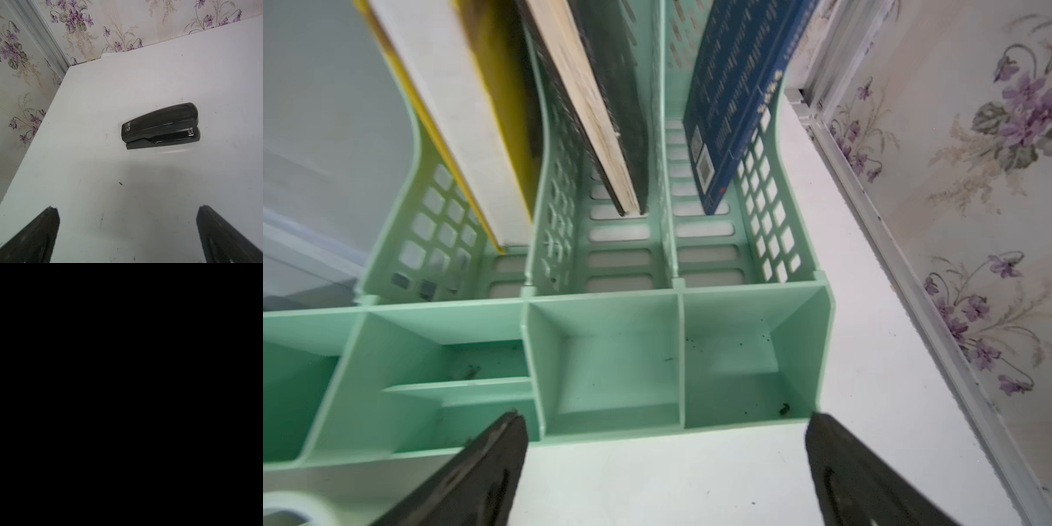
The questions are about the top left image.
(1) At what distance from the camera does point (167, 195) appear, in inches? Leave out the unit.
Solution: 6.9
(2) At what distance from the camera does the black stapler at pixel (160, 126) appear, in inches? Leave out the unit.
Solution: 7.3
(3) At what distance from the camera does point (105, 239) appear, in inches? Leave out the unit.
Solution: 6.7
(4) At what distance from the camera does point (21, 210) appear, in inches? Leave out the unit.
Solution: 8.8
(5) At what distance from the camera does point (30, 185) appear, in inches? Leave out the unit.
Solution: 9.6
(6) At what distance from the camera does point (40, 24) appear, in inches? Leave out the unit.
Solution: 15.4
